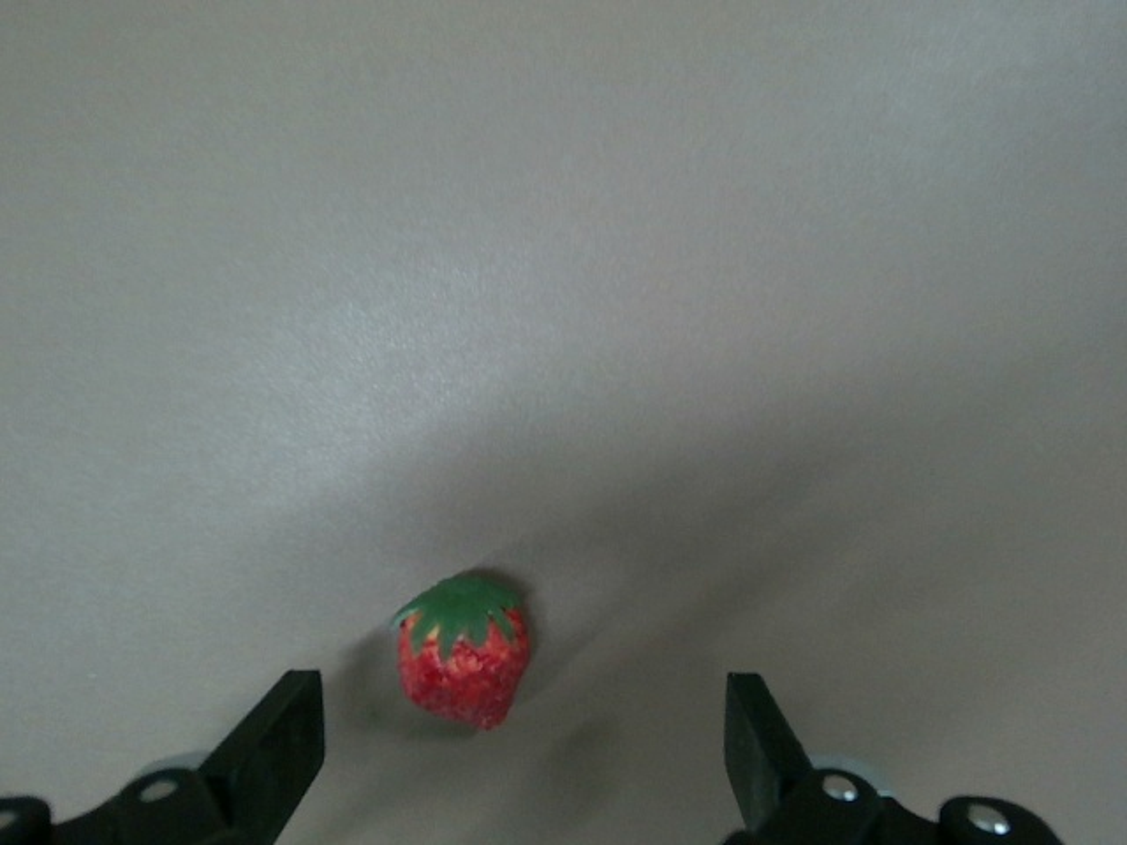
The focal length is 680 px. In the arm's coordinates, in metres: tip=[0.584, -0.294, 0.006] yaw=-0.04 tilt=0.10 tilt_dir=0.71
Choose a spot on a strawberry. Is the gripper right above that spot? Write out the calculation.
Strawberry: pixel (464, 634)
Going straight down, the gripper lands at: (526, 688)
Gap right in the image ≈ -0.015 m
Gap up in the image ≈ 0.016 m
Image right, in the arm's axes = (cos(yaw), sin(yaw)) = (cos(-0.04), sin(-0.04)) = (0.999, -0.040)
Image up, in the arm's axes = (-sin(yaw), cos(yaw)) = (0.040, 0.999)
Move = gap right × image right + gap up × image up = -0.015 × (0.999, -0.040) + 0.016 × (0.040, 0.999) = (-0.014, 0.017) m
New position = tip + move = (0.584, -0.294) + (-0.014, 0.017) = (0.570, -0.277) m
Length of the move = √((-0.014)² + 0.017²) = 0.022 m
Lined up (within 0.02 m)? 0.022 ≥ 0.02, so no
